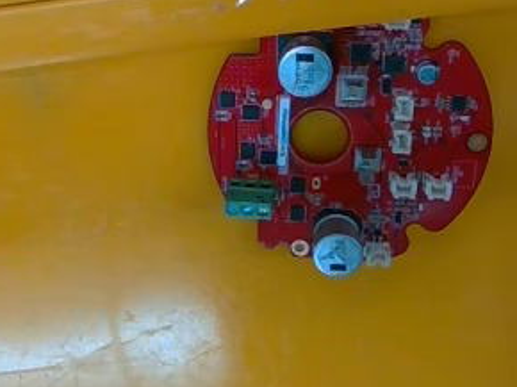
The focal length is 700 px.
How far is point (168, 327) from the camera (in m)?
0.269
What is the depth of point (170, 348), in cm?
27.3
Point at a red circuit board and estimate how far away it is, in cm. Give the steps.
Pixel: (451, 131)
Opposite edges: (210, 159), (490, 129)
Size in pixels = sqrt((490 - 210)^2 + (159 - 129)^2) = 282 px
Physical size: about 9.1 cm
Depth = focal length * physical size / size in pixels = 700 * 9.1 / 282 = 22.6 cm
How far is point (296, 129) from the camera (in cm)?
23.5
